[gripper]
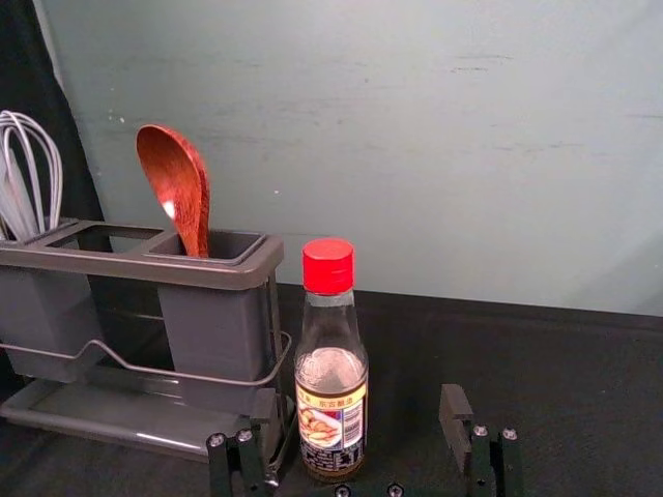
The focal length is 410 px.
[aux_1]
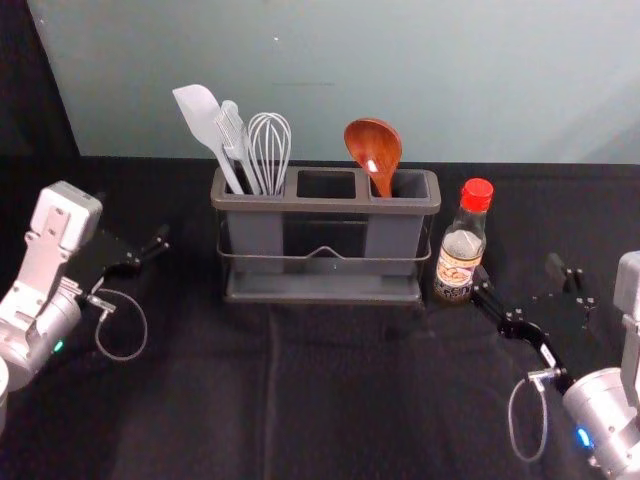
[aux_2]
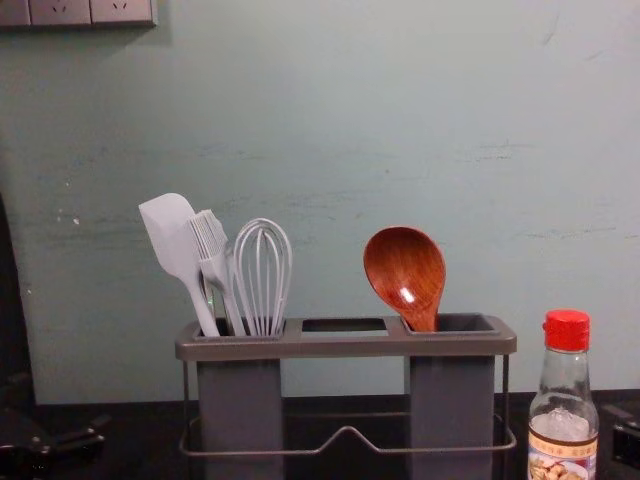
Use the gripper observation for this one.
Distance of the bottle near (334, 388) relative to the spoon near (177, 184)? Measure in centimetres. 16.4 cm
